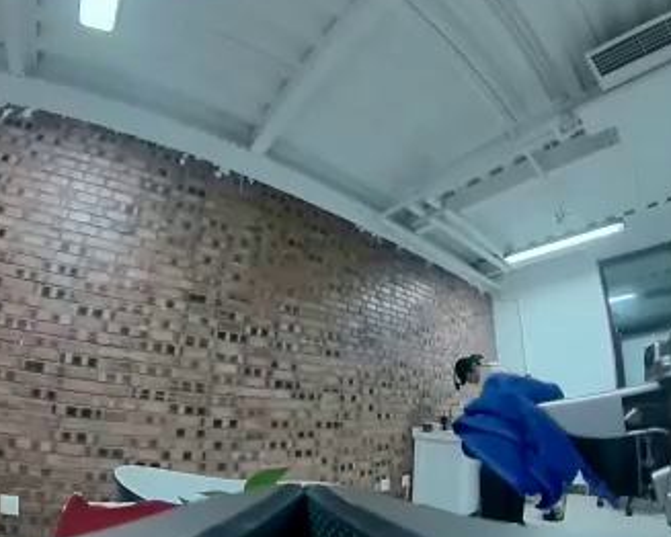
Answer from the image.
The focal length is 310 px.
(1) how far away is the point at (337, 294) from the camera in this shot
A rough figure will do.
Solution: 2.5 m
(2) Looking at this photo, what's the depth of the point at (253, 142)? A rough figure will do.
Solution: 2.4 m
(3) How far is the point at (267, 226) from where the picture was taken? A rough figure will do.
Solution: 2.2 m
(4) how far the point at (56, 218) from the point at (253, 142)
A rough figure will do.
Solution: 1.5 m
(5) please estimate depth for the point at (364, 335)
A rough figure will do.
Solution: 2.5 m
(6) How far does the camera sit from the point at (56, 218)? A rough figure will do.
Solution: 1.4 m
